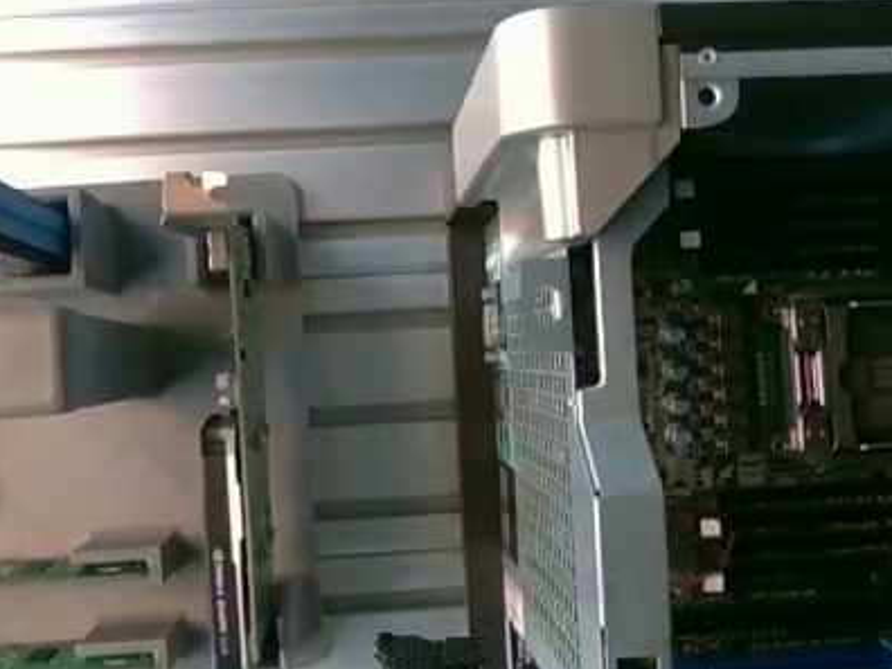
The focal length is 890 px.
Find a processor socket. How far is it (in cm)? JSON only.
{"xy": [890, 370], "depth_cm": 36.4}
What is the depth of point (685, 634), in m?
0.36
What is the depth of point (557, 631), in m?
0.26
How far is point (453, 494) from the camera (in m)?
0.38
